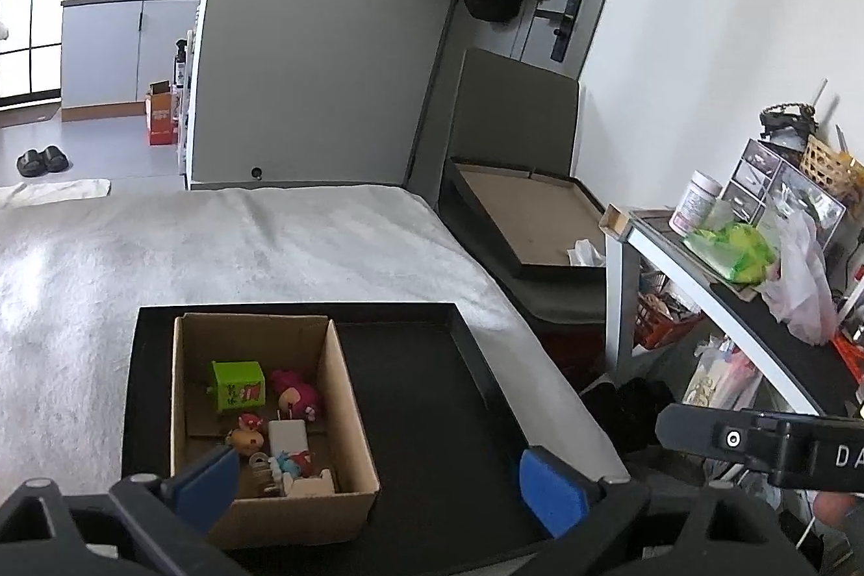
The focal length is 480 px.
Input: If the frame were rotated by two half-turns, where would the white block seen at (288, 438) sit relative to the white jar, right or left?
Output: left
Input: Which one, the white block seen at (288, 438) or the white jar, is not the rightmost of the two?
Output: the white block
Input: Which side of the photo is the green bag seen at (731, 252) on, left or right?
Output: right
